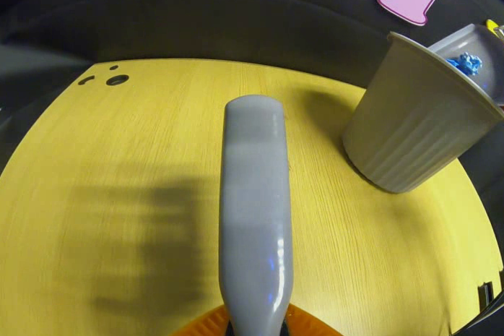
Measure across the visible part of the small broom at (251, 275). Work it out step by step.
Physical size ≈ 3.4 cm
Opposite edges: (219, 275), (292, 275)
Apparent size = 292 - 219 = 73 px
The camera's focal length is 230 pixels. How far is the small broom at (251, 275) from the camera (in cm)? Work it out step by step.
Depth = focal length * physical size / apparent size = 230 * 3.4 / 73 = 10.7 cm
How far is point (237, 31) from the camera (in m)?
0.39
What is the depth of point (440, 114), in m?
0.18
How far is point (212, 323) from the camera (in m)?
0.10
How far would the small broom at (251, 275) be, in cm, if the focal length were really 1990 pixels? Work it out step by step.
Depth = focal length * physical size / apparent size = 1990 * 3.4 / 73 = 92.7 cm
